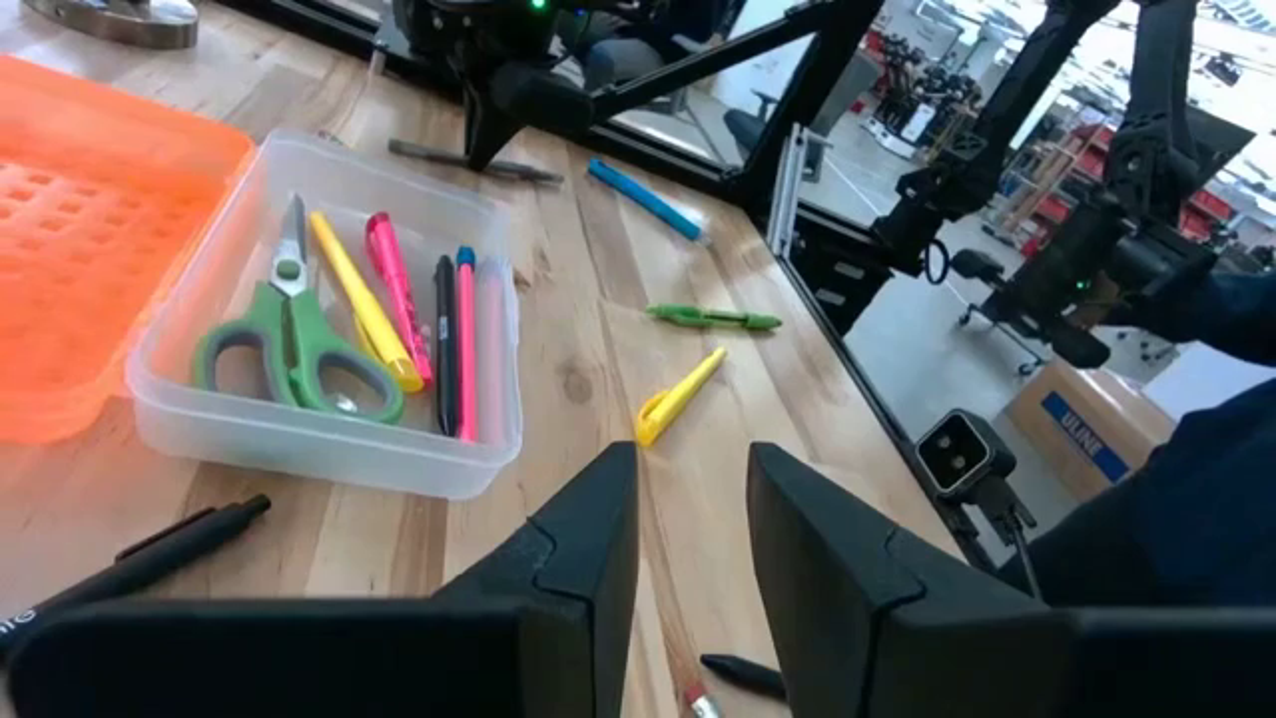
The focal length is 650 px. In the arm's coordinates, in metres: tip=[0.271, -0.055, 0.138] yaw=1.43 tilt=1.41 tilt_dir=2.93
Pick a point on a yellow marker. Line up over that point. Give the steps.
Yellow marker: pixel (373, 328)
Spot straight below the gripper: below the image
Error right in the image ≈ -0.098 m
Error up in the image ≈ 0.181 m
Image right, in the arm's axes = (cos(yaw), sin(yaw)) = (cos(1.43), sin(1.43)) = (0.140, 0.990)
Image up, in the arm's axes = (-sin(yaw), cos(yaw)) = (-0.990, 0.140)
Move = error right · image right + error up · image up = -0.098 · (0.140, 0.990) + 0.181 · (-0.990, 0.140) = (-0.193, -0.072) m
Target = tip + move = (0.271, -0.055) + (-0.193, -0.072) = (0.078, -0.127) m
Distance to move = √((-0.193)² + (-0.072)²) = 0.206 m
Already lined up (within 0.02 m)? 0.206 ≥ 0.02, so no
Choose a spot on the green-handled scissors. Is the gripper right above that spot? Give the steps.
Green-handled scissors: pixel (286, 330)
Spot straight below the gripper: below the image
Error right in the image ≈ -0.129 m
Error up in the image ≈ 0.161 m
Image right, in the arm's axes = (cos(yaw), sin(yaw)) = (cos(1.43), sin(1.43)) = (0.140, 0.990)
Image up, in the arm's axes = (-sin(yaw), cos(yaw)) = (-0.990, 0.140)
Move = error right · image right + error up · image up = -0.129 · (0.140, 0.990) + 0.161 · (-0.990, 0.140) = (-0.177, -0.105) m
Target = tip + move = (0.271, -0.055) + (-0.177, -0.105) = (0.094, -0.160) m
Distance to move = √((-0.177)² + (-0.105)²) = 0.206 m
Lined up (within 0.02 m)? 0.206 ≥ 0.02, so no
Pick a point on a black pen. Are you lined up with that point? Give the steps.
Black pen: pixel (210, 527)
Spot straight below the gripper: below the image
Error right in the image ≈ -0.106 m
Error up in the image ≈ 0.066 m
Image right, in the arm's axes = (cos(yaw), sin(yaw)) = (cos(1.43), sin(1.43)) = (0.140, 0.990)
Image up, in the arm's axes = (-sin(yaw), cos(yaw)) = (-0.990, 0.140)
Move = error right · image right + error up · image up = -0.106 · (0.140, 0.990) + 0.066 · (-0.990, 0.140) = (-0.080, -0.096) m
Target = tip + move = (0.271, -0.055) + (-0.080, -0.096) = (0.191, -0.151) m
Distance to move = √((-0.080)² + (-0.096)²) = 0.125 m
Lined up (within 0.02 m)? 0.125 ≥ 0.02, so no
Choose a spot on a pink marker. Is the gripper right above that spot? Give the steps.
Pink marker: pixel (467, 252)
Spot straight below the gripper: below the image
Error right in the image ≈ -0.081 m
Error up in the image ≈ 0.289 m
Image right, in the arm's axes = (cos(yaw), sin(yaw)) = (cos(1.43), sin(1.43)) = (0.140, 0.990)
Image up, in the arm's axes = (-sin(yaw), cos(yaw)) = (-0.990, 0.140)
Move = error right · image right + error up · image up = -0.081 · (0.140, 0.990) + 0.289 · (-0.990, 0.140) = (-0.297, -0.040) m
Target = tip + move = (0.271, -0.055) + (-0.297, -0.040) = (-0.026, -0.095) m
Distance to move = √((-0.297)² + (-0.040)²) = 0.300 m
Lined up (within 0.02 m)? 0.300 ≥ 0.02, so no
